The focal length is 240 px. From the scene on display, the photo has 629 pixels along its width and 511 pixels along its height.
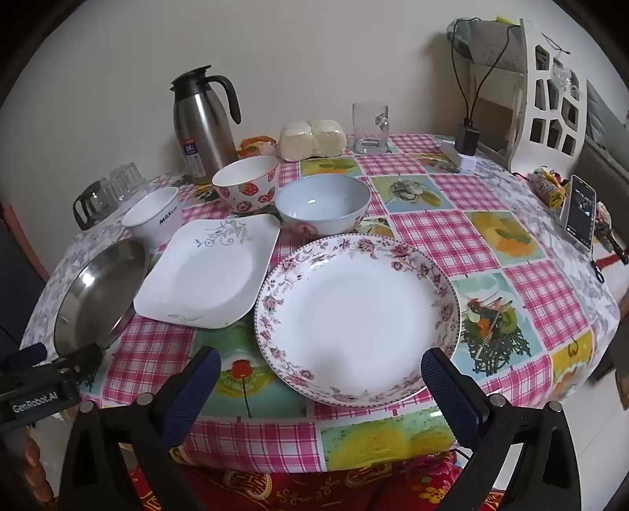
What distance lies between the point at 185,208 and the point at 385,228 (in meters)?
0.368

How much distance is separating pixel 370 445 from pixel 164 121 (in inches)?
33.39

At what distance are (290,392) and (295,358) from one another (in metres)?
0.029

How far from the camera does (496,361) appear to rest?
0.169 metres

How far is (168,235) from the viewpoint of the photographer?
0.337 metres

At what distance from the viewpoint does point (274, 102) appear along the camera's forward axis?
0.526 metres

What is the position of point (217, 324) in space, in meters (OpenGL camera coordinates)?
(-0.088, -0.041, -0.195)

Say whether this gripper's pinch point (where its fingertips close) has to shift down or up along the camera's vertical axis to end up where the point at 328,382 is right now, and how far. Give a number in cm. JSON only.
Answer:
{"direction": "down", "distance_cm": 4.5}

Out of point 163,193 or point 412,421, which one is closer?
point 412,421

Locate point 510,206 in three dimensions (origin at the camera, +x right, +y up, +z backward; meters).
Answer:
(0.352, 0.130, -0.325)

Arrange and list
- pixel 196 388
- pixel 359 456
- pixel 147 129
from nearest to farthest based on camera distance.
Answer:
pixel 196 388, pixel 359 456, pixel 147 129

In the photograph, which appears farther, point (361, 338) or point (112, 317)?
point (112, 317)

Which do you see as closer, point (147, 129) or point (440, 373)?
point (440, 373)

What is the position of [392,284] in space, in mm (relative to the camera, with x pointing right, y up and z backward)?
(74, -7, -236)

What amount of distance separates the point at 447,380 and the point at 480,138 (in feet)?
2.945

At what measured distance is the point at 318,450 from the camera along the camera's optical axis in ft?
0.482

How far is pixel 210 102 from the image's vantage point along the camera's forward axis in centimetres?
37.2

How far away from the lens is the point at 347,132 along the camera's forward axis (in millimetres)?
611

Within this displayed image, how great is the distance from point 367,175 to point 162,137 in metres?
0.630

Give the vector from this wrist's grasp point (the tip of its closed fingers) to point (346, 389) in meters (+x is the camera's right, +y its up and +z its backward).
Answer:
(0.020, -0.049, -0.040)

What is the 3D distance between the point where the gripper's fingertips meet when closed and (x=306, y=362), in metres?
0.070

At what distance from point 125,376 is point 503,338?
0.399 meters

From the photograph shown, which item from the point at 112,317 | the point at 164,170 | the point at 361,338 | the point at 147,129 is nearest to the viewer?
the point at 361,338

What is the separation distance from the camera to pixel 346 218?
240 millimetres

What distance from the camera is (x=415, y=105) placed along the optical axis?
551 millimetres

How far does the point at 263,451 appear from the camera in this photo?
148 mm

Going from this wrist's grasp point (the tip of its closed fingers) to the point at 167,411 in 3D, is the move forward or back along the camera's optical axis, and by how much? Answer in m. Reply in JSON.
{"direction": "back", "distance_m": 0.074}
